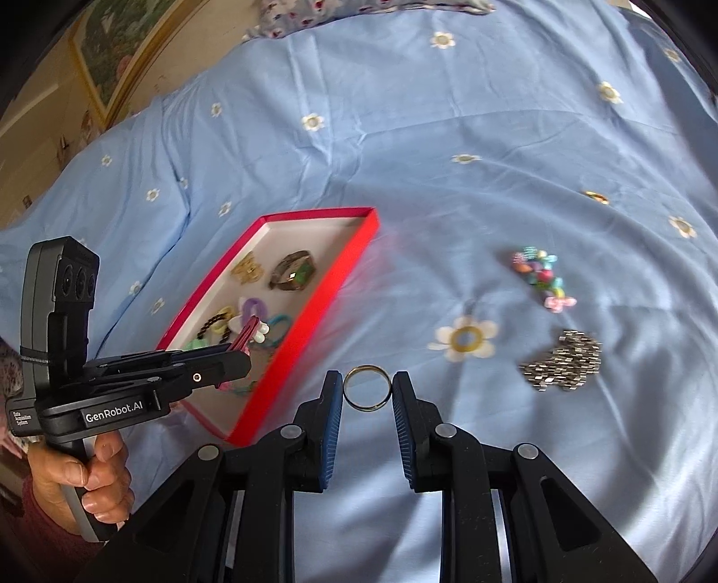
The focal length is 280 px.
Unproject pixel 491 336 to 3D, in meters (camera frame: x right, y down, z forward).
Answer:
(0.091, 0.021, 0.183)

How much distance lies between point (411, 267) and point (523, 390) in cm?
15.4

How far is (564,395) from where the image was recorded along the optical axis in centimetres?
13.1

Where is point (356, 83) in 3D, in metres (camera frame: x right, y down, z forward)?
(-0.018, -0.456, 0.425)

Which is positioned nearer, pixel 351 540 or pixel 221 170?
pixel 351 540

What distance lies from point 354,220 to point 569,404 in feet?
0.991

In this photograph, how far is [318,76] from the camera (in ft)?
1.409

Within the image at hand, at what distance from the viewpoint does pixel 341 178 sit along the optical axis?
1.520 ft

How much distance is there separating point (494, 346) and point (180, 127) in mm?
997

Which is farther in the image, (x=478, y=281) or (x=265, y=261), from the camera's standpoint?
(x=265, y=261)

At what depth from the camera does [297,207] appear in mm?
492

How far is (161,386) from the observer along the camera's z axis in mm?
106

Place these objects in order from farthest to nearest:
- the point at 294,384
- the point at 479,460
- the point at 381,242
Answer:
1. the point at 381,242
2. the point at 294,384
3. the point at 479,460

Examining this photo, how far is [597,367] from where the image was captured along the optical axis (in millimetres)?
130

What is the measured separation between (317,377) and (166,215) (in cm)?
82.7

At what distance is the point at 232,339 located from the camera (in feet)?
0.928

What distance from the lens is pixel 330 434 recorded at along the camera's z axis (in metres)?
0.079

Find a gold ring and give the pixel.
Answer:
(367, 393)
